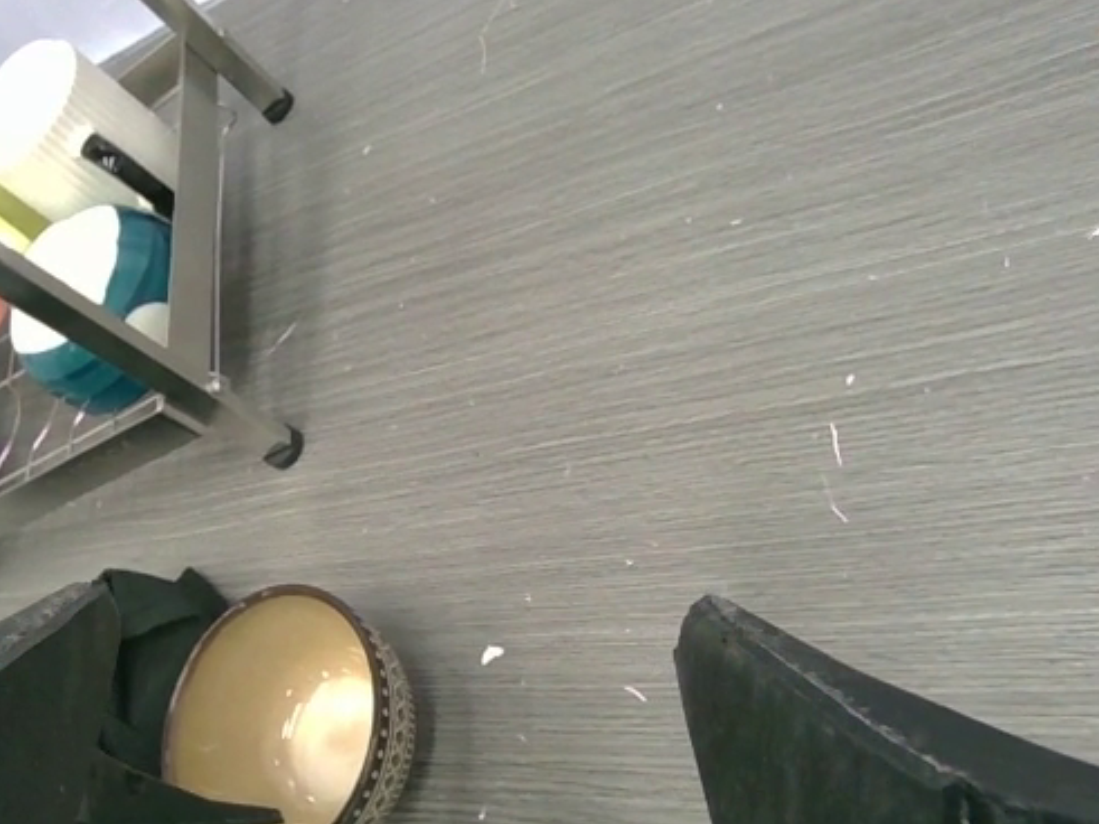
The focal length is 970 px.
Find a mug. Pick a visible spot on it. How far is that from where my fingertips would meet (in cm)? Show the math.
Where the fingertips would meet: at (392, 618), depth ≈ 14.9 cm
Mug: at (70, 142), depth ≈ 50.9 cm
Forward = object depth - fingertip depth = 50.9 - 14.9 = 36.0 cm
Right of the fingertips ≈ -17.7 cm
Down from the fingertips ≈ -20.8 cm
Straight-line distance = sqrt(forward^2 + right^2 + down^2) = sqrt(36.0^2 + (-17.7)^2 + (-20.8)^2) = 45.2 cm
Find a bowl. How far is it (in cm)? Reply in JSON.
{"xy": [294, 710], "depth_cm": 42.5}
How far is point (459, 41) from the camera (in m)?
0.545
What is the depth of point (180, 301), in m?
0.488
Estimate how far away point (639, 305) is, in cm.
41.1
